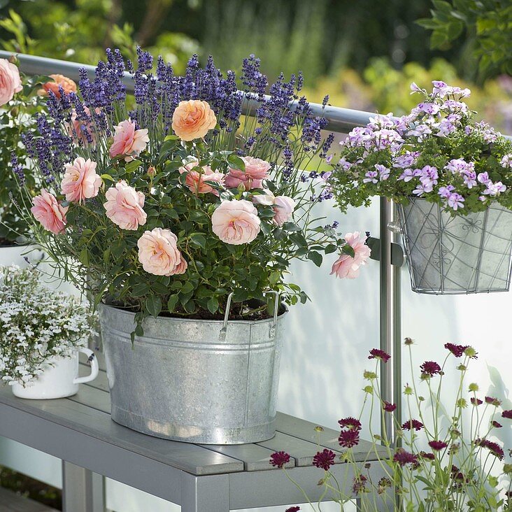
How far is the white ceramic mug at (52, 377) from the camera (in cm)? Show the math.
Endpoints: (18, 397), (96, 356)
Actual span ≈ 16.7 cm
Span in the image = √((96 - 18)² + (397 - 356)²) = 88 px
Focal length ≈ 2670 px
Depth = focal length · actual span / span in the image = 2670 · 16.7 / 88 = 506.7 cm
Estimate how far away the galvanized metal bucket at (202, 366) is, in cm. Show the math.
Endpoints: (106, 371), (279, 371)
Actual span ≈ 30.3 cm
Span in the image = 279 - 106 = 173 px
Depth = focal length · actual span / span in the image = 2670 · 30.3 / 173 = 467.6 cm
